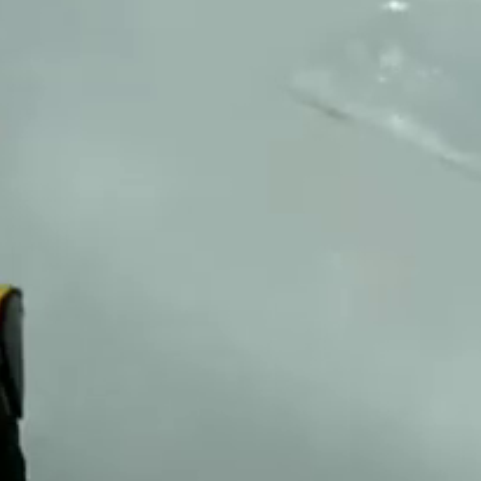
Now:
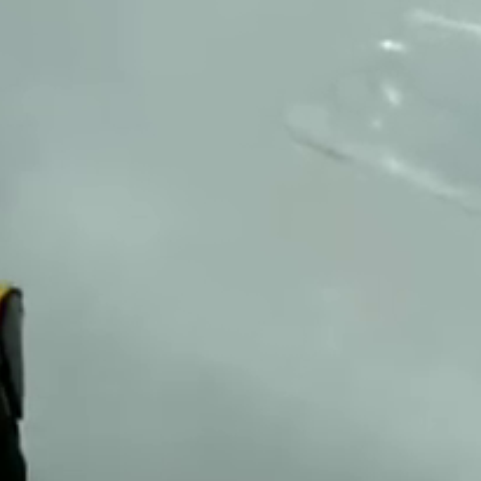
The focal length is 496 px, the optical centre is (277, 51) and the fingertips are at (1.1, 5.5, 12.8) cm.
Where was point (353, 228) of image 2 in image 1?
[356, 193]
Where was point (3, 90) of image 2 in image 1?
[0, 46]
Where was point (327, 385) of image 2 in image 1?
[330, 362]
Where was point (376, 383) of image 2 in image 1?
[379, 360]
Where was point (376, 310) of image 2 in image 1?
[379, 280]
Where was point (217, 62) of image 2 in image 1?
[218, 20]
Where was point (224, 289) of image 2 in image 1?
[225, 257]
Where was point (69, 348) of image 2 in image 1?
[70, 318]
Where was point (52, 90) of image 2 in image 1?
[50, 46]
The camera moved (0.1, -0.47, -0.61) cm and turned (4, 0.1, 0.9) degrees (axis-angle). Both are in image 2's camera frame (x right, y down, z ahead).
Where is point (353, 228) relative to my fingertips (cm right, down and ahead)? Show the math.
In image 1: (356, 193)
Lens distortion: too large to triangulate
Estimated depth ≈ 22.9 cm
Right of the camera ≈ 3.7 cm
Down from the camera ≈ 8.6 cm
Offset = (right, down, depth) - fingertips = (3.7, 8.6, 22.9) - (1.1, 5.5, 12.8) = (2.6, 3.1, 10.1) cm
Would the fingertips close on that exact spot? no
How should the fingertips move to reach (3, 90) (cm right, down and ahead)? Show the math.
In image 1: (0, 46)
Lens distortion: too large to triangulate
Estimated depth ≈ 30.4 cm
Right of the camera ≈ -18.9 cm
Down from the camera ≈ 2.6 cm
Offset = (right, down, depth) - fingertips = (-18.9, 2.6, 30.4) - (1.1, 5.5, 12.8) = (-20.0, -2.9, 17.6) cm
Would the fingertips close on that exact spot? no
